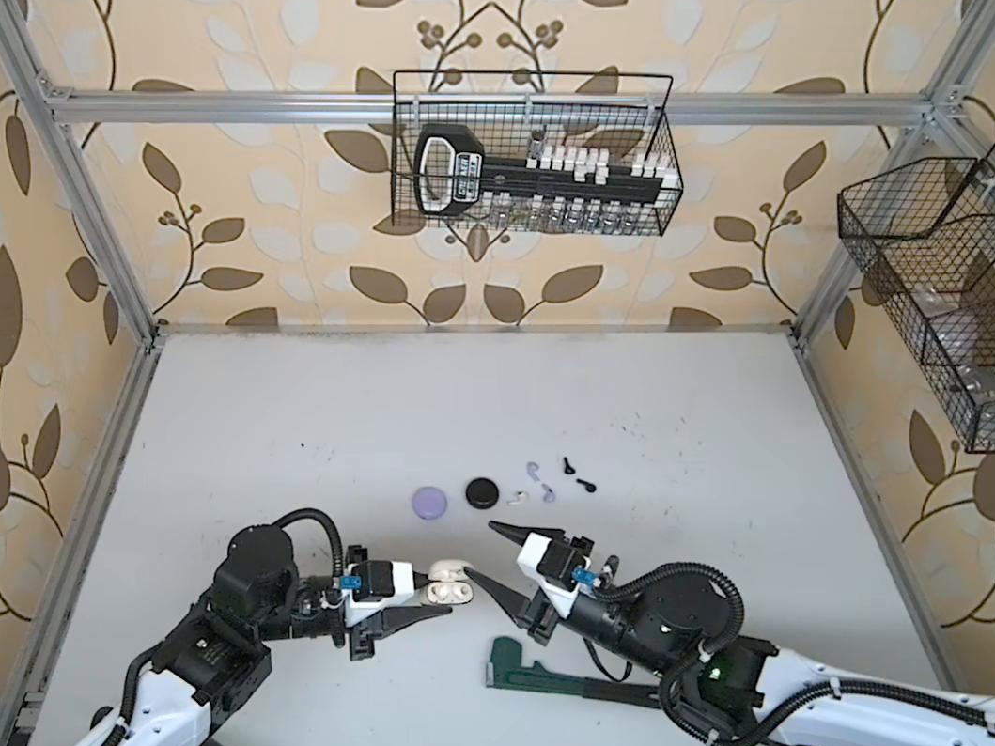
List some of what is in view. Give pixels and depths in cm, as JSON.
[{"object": "black round charging case", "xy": [482, 493], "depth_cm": 100.6}, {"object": "purple earbud", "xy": [534, 466], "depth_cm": 104.2}, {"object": "black socket set holder", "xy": [551, 186], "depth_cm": 84.4}, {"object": "purple round charging case", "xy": [427, 503], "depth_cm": 100.4}]
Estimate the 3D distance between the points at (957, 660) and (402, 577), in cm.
79.5
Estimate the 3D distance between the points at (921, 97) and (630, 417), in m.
0.578
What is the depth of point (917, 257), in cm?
89.1
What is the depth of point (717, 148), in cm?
99.2
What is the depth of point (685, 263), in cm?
114.6
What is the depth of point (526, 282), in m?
1.181
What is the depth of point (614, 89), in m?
0.924
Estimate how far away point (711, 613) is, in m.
0.553
